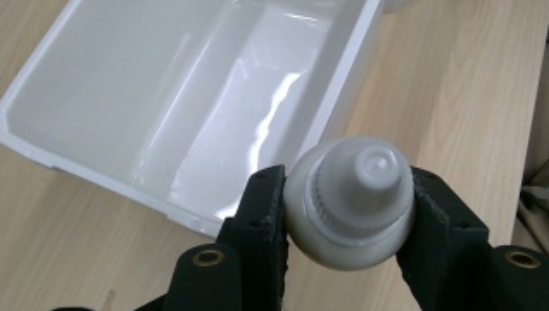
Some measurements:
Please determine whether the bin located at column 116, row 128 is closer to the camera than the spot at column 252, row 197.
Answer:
no
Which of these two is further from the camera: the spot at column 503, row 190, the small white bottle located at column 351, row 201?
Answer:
the spot at column 503, row 190
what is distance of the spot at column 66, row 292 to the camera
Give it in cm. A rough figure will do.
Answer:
around 32 centimeters
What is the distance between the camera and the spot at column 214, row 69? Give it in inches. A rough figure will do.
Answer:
around 14 inches
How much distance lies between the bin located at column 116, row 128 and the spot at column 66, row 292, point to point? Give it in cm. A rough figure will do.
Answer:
around 14 centimeters
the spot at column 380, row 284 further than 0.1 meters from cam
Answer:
yes
